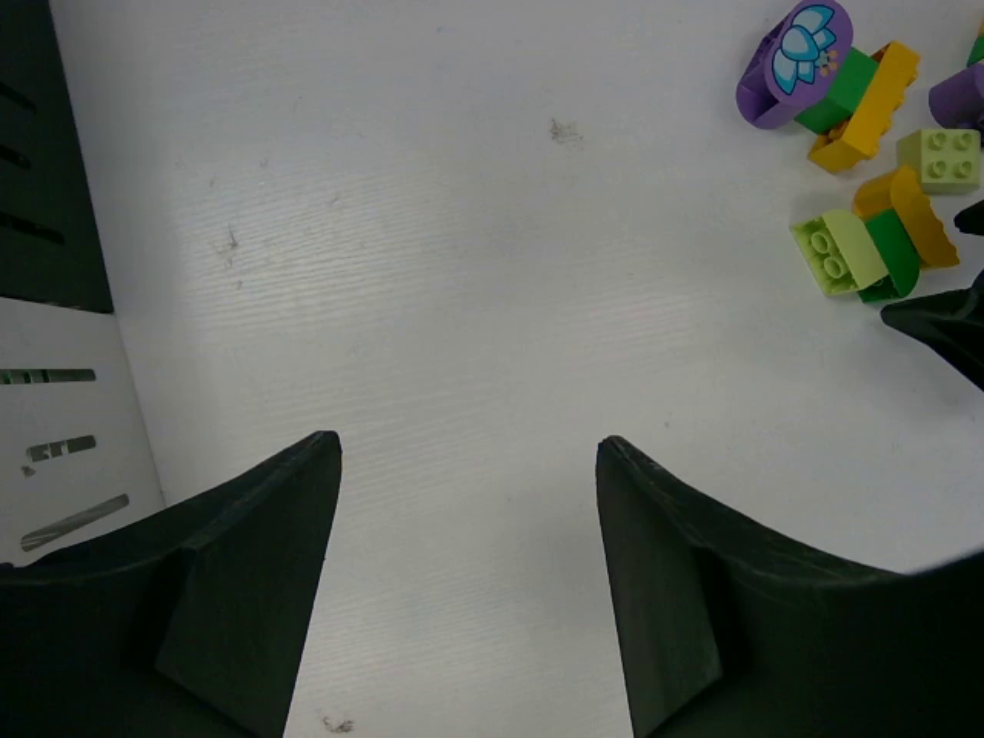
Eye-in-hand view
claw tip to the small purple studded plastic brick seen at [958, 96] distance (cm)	38.0
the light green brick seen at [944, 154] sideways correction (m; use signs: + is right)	+0.266
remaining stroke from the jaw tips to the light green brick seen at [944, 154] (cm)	23.4
